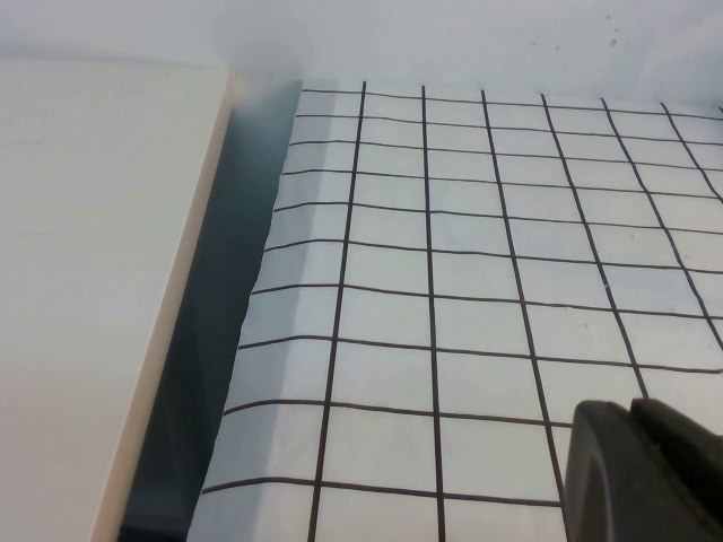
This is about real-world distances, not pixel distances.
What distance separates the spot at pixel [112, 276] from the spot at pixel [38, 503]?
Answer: 140 mm
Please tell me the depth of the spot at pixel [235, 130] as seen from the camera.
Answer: 631 mm
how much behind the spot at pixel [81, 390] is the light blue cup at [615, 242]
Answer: Not in the image
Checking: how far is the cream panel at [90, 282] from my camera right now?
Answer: 377 mm
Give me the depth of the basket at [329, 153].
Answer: Not in frame
